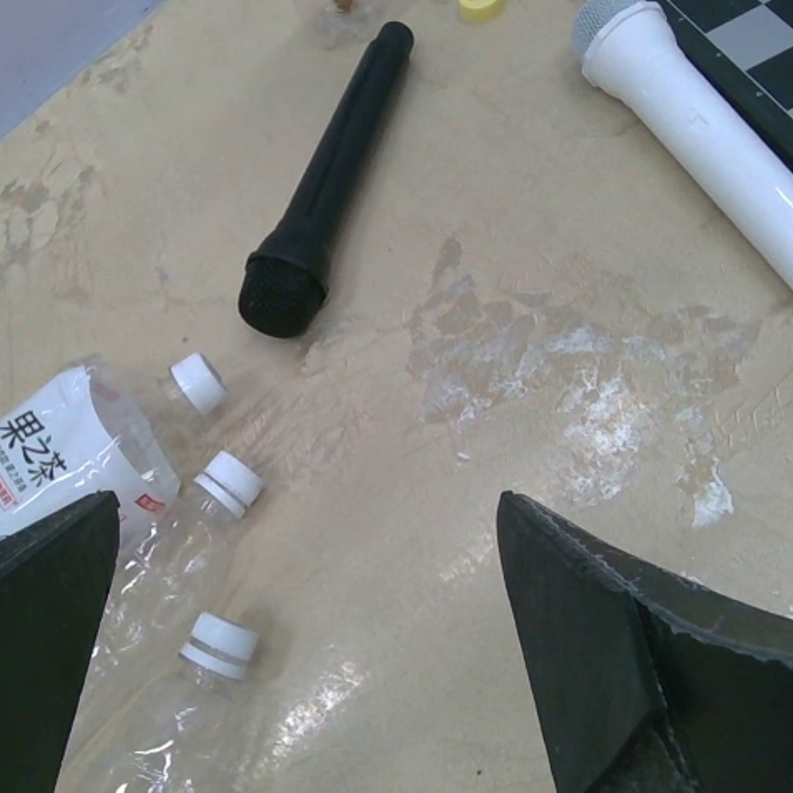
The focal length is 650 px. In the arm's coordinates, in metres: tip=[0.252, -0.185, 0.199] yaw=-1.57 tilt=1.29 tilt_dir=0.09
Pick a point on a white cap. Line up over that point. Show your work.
White cap: at (221, 647)
Where the gripper would land: (428, 606)
Gap right in the picture ≈ -0.086 m
Gap up in the picture ≈ -0.020 m
Picture right, in the arm's axes = (cos(yaw), sin(yaw)) = (cos(-1.57), sin(-1.57)) = (0.001, -1.000)
Picture up, in the arm's axes = (-sin(yaw), cos(yaw)) = (1.000, 0.001)
Move = gap right × picture right + gap up × picture up = -0.086 × (0.001, -1.000) + (-0.020) × (1.000, 0.001) = (-0.020, 0.086) m
Target = tip + move = (0.252, -0.185) + (-0.020, 0.086) = (0.232, -0.099) m
Length of the move = √((-0.020)² + 0.086²) = 0.088 m
Already lined up (within 0.02 m)? 0.088 ≥ 0.02, so no
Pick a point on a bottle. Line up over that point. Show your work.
Bottle: at (167, 743)
Where the gripper would land: (428, 606)
Gap right in the picture ≈ -0.112 m
Gap up in the picture ≈ -0.059 m
Picture right, in the arm's axes = (cos(yaw), sin(yaw)) = (cos(-1.57), sin(-1.57)) = (0.001, -1.000)
Picture up, in the arm's axes = (-sin(yaw), cos(yaw)) = (1.000, 0.001)
Move = gap right × picture right + gap up × picture up = -0.112 × (0.001, -1.000) + (-0.059) × (1.000, 0.001) = (-0.059, 0.112) m
Target = tip + move = (0.252, -0.185) + (-0.059, 0.112) = (0.193, -0.073) m
Length of the move = √((-0.059)² + 0.112²) = 0.127 m
Already lined up (within 0.02 m)? 0.127 ≥ 0.02, so no
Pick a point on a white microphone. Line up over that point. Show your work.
White microphone: at (627, 52)
Where the gripper would land: (428, 606)
Gap right in the picture ≈ 0.136 m
Gap up in the picture ≈ 0.283 m
Picture right, in the arm's axes = (cos(yaw), sin(yaw)) = (cos(-1.57), sin(-1.57)) = (0.001, -1.000)
Picture up, in the arm's axes = (-sin(yaw), cos(yaw)) = (1.000, 0.001)
Move = gap right × picture right + gap up × picture up = 0.136 × (0.001, -1.000) + 0.283 × (1.000, 0.001) = (0.283, -0.136) m
Target = tip + move = (0.252, -0.185) + (0.283, -0.136) = (0.535, -0.321) m
Length of the move = √(0.283² + (-0.136)²) = 0.314 m
Already lined up (within 0.02 m)? 0.314 ≥ 0.02, so no
